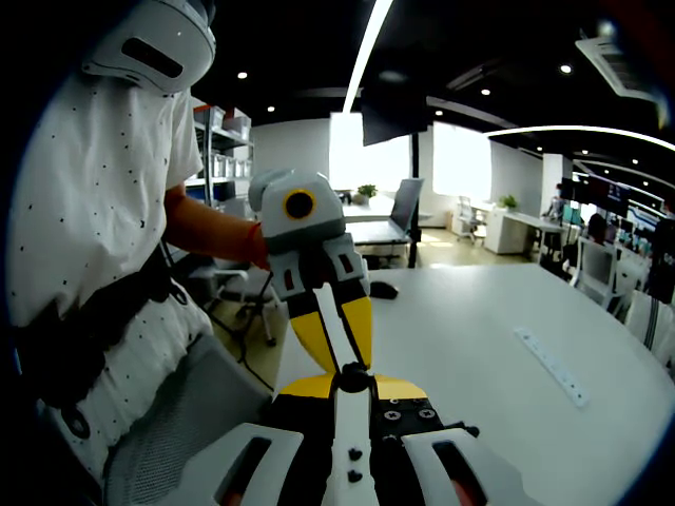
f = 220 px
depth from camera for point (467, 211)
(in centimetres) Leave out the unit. 384.9
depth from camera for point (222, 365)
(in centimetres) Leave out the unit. 27.3
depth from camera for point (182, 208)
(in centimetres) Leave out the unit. 28.9
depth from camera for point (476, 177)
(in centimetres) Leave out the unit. 426.3
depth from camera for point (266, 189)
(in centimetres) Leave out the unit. 17.9
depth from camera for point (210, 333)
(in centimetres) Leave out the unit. 28.1
